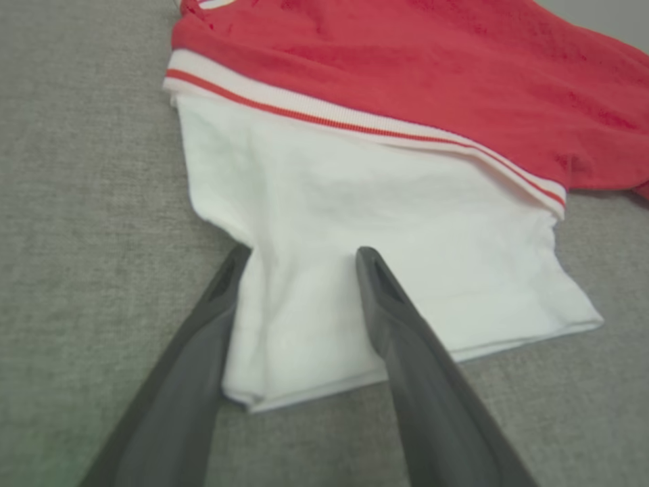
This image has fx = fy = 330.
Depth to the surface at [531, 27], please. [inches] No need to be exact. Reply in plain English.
The distance between the lens and the surface at [531, 27] is 9 inches.
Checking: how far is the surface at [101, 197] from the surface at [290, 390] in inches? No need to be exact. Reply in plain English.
The direct distance between the surface at [101, 197] and the surface at [290, 390] works out to 3 inches.
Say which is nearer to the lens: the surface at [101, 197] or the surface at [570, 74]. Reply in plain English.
Checking the surface at [101, 197] against the surface at [570, 74], the one with less depth is the surface at [101, 197].
